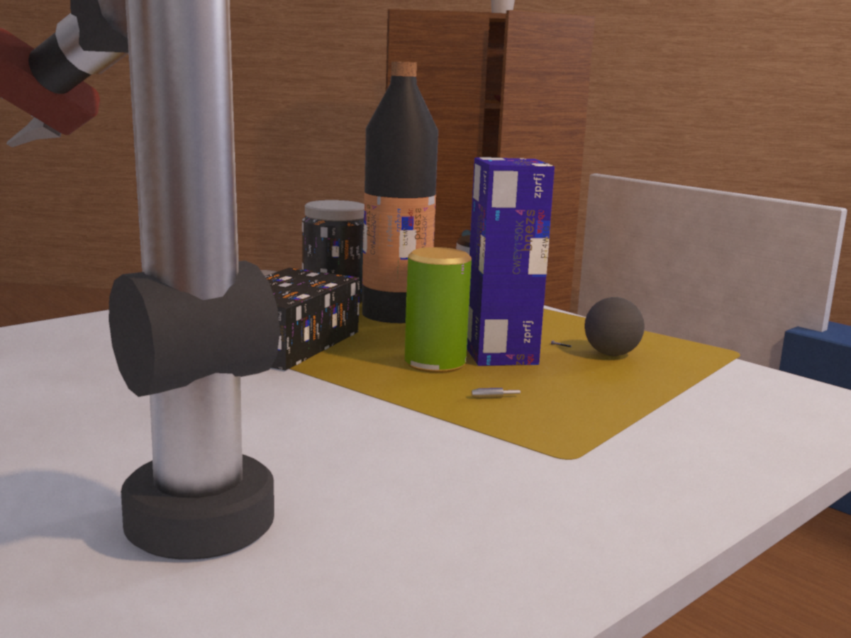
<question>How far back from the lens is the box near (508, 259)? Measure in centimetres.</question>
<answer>94.6 cm</answer>
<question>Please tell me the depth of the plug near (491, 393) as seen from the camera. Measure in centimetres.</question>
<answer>87.8 cm</answer>
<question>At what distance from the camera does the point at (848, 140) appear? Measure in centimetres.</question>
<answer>367.0 cm</answer>
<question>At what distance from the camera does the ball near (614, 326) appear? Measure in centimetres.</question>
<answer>99.0 cm</answer>
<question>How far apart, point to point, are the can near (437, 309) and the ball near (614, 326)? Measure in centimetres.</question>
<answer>20.6 cm</answer>
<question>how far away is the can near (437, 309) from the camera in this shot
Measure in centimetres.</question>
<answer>92.5 cm</answer>
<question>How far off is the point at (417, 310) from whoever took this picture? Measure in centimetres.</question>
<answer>93.3 cm</answer>
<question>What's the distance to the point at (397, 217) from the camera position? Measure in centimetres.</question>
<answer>108.3 cm</answer>
